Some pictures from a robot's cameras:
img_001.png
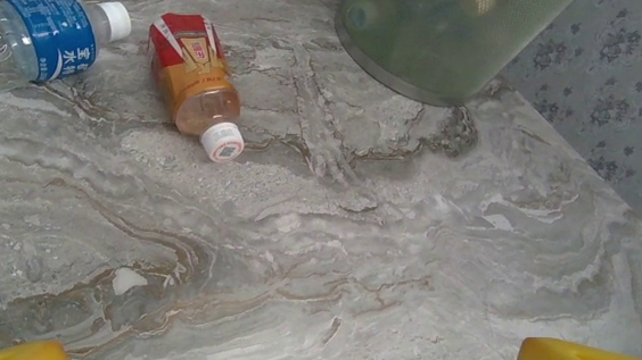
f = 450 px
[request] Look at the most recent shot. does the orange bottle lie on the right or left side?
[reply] Left.
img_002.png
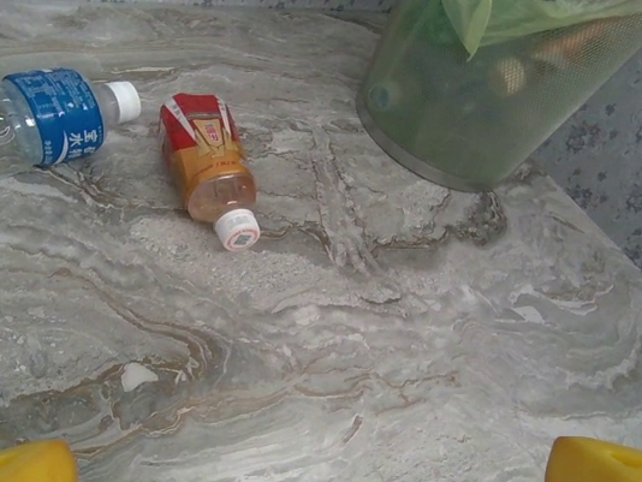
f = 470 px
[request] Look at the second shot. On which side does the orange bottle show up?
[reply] Left.
